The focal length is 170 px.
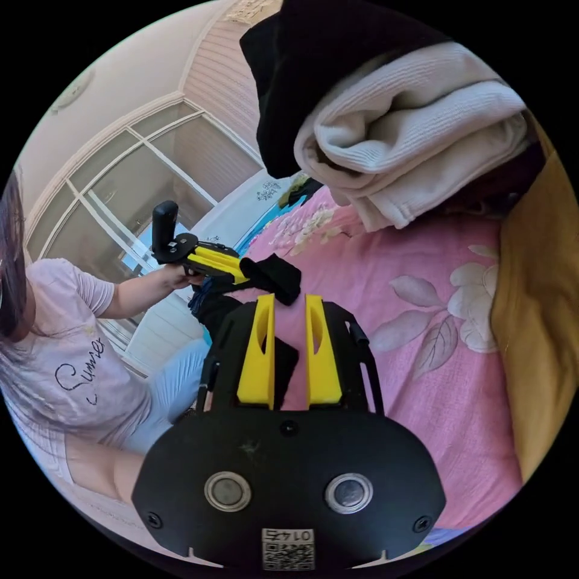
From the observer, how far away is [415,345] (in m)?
0.113

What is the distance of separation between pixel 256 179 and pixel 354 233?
206.9 centimetres

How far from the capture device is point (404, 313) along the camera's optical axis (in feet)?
0.443

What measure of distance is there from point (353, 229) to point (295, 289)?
0.158 metres

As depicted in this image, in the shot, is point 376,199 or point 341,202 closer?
point 376,199

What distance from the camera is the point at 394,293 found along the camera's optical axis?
0.513 feet

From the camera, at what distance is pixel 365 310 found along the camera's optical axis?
0.172 metres

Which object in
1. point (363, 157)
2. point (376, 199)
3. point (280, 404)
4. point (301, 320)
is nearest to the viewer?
point (363, 157)

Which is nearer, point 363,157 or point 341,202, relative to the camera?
point 363,157

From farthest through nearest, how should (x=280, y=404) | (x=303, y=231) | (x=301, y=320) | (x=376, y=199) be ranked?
(x=303, y=231) > (x=301, y=320) > (x=280, y=404) > (x=376, y=199)

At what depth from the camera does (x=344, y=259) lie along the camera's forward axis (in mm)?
256

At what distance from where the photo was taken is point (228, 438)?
40mm

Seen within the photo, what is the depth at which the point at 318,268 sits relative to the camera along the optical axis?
0.982 ft

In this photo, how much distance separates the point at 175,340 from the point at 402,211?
6.553 ft

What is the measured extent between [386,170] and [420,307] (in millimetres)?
116

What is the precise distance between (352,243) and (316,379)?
25.3 centimetres

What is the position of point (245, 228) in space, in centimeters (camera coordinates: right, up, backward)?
(-49.5, 74.6, -174.8)

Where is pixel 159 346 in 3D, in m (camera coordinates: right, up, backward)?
(-1.377, -0.528, -1.425)

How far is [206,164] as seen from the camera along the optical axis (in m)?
1.700

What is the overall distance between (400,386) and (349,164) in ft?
0.539

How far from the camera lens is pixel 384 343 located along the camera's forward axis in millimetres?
135

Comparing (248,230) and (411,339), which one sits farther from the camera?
(248,230)

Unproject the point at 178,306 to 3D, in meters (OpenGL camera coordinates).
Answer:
(-1.163, -0.110, -1.544)
